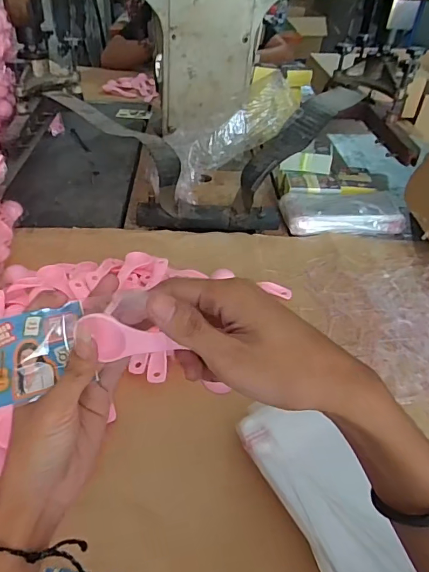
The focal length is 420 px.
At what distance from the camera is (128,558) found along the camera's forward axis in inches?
13.25

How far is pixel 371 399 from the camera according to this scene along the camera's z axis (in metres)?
0.241

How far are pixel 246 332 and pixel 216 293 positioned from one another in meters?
0.029

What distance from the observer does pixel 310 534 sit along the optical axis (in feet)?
1.136

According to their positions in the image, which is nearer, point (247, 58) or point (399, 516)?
point (399, 516)

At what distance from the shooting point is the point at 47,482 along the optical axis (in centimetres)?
26.9

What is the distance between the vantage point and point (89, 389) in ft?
1.011

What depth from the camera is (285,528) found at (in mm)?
356

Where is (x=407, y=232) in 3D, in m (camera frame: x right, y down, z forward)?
(0.320, -0.089, 0.729)

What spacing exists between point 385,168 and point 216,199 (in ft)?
1.259

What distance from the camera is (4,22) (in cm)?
68.7

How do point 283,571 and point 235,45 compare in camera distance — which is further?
point 235,45

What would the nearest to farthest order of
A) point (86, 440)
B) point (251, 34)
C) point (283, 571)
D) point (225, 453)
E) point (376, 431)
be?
point (376, 431), point (86, 440), point (283, 571), point (225, 453), point (251, 34)

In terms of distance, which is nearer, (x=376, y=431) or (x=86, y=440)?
(x=376, y=431)

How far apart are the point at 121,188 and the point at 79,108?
175 millimetres

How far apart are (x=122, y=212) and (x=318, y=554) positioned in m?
0.572

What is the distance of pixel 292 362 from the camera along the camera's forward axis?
231 mm

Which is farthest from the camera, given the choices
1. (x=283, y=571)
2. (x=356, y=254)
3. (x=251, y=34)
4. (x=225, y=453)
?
(x=251, y=34)

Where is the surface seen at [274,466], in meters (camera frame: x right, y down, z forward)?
(0.052, 0.159, 0.380)

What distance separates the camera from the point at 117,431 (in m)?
0.411

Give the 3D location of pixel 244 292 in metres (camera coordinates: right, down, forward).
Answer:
(0.017, 0.004, 0.246)

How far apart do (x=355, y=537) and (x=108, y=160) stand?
804mm
